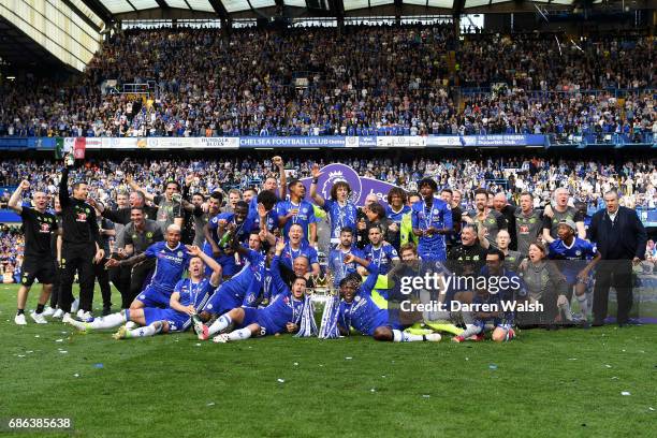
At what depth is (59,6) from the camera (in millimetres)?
48281

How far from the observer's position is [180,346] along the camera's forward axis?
9648mm

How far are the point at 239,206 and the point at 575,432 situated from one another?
23.8 ft

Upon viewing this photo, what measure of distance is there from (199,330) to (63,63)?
4338cm

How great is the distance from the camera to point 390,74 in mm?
48781

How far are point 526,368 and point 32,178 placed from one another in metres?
41.3

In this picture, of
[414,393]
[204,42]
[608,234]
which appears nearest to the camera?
[414,393]

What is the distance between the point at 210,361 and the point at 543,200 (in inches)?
1233

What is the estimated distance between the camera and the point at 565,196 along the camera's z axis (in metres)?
12.2

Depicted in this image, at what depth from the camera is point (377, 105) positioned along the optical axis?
46.5 metres

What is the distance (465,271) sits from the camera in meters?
10.7

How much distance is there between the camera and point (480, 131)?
4341 centimetres

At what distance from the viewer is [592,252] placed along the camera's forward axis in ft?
39.4

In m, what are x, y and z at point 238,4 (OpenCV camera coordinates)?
(-5.72, -13.66, 52.56)

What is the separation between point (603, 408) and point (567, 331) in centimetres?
525

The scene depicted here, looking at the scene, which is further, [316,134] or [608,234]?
[316,134]

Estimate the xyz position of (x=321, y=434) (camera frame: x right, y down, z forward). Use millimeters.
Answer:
(-47, 1439, 5512)

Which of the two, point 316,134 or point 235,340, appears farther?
point 316,134

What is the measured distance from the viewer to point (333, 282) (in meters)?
11.4

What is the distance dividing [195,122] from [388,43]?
1359cm

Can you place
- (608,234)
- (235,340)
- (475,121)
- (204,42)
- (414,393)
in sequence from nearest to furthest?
(414,393) → (235,340) → (608,234) → (475,121) → (204,42)

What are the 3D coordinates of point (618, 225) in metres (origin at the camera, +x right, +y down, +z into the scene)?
(4.25, 0.10, 12.06)

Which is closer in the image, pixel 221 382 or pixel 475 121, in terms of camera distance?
pixel 221 382
